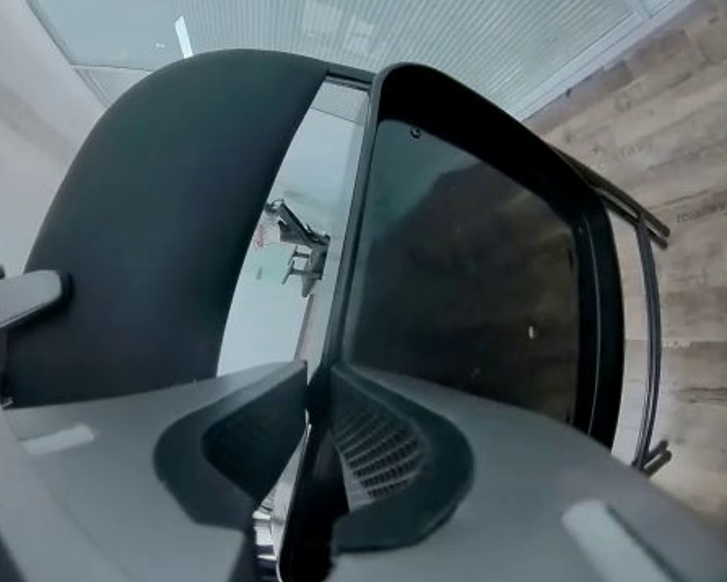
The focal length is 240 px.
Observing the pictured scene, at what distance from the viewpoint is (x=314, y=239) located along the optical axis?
7.406ft

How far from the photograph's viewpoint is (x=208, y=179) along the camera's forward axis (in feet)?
0.48

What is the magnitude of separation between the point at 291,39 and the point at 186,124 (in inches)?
37.47

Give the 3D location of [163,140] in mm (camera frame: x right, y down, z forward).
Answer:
(-160, -116, 134)

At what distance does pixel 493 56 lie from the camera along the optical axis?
1.951 ft

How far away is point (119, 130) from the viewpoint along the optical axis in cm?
12.1

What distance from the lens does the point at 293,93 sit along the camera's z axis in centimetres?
16.8

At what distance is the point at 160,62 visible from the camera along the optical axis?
2.073 ft

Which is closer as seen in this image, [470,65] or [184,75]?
[184,75]

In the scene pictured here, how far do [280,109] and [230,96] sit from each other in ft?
0.16

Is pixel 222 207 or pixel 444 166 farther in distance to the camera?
pixel 444 166

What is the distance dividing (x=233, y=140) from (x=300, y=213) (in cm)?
269.9

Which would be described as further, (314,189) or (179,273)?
(314,189)

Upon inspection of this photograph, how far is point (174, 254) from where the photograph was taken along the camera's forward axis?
136 millimetres

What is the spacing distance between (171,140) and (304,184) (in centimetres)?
195.5

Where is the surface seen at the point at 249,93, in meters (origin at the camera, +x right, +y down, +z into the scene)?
(-0.096, -0.170, 0.155)

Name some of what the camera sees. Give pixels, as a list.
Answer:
- seat panel (316, 483)

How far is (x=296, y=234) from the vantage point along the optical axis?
2.25 meters
